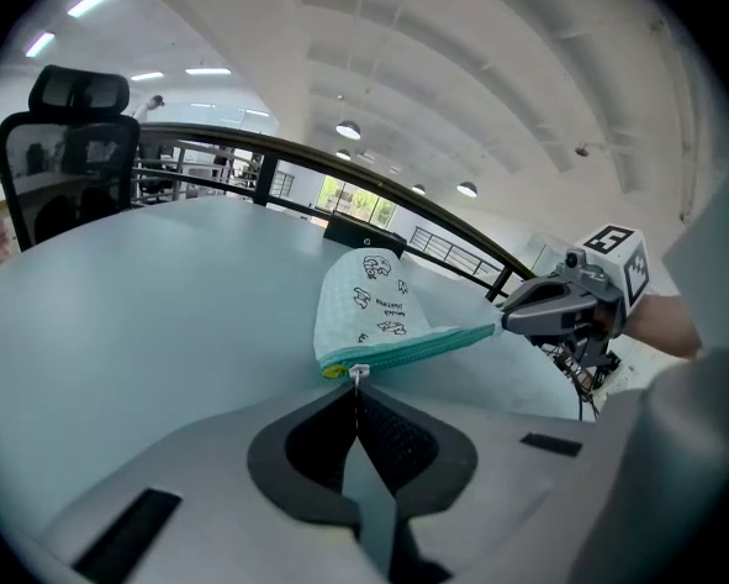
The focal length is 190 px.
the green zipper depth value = 0.147 m.
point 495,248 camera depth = 0.926 m.
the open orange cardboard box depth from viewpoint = Not visible.
